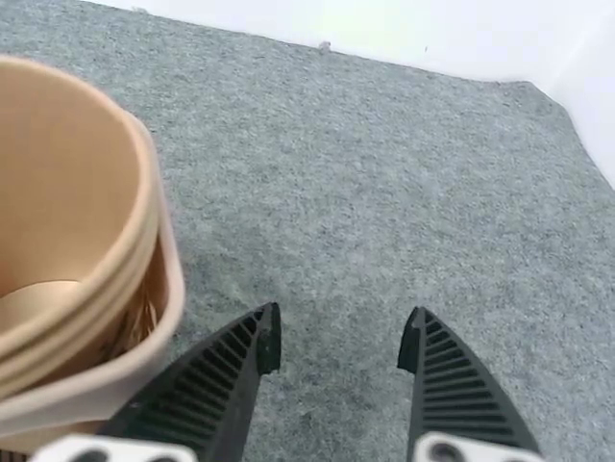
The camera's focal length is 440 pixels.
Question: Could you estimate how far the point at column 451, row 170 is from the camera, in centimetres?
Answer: The camera sees the point at column 451, row 170 at a depth of 33.2 cm.

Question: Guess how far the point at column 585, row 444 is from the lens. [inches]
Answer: From where the picture was taken, the point at column 585, row 444 is about 8.6 in away.

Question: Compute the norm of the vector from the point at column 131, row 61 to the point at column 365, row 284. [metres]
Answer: A string stretched from the point at column 131, row 61 to the point at column 365, row 284 would measure 0.251 m.

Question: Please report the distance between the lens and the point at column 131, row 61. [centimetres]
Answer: From the viewpoint of this photo, the point at column 131, row 61 is 34.0 cm away.

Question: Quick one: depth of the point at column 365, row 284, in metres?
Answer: The distance between the lens and the point at column 365, row 284 is 0.249 m.

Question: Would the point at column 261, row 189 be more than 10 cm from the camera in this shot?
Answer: Yes.

